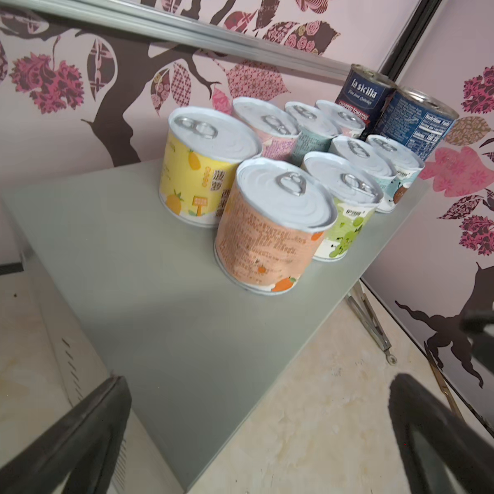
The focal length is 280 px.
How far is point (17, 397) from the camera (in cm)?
38.8
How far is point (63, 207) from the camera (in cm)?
19.6
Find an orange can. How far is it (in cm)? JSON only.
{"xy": [273, 227], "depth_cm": 16.5}
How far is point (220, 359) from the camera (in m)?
0.158
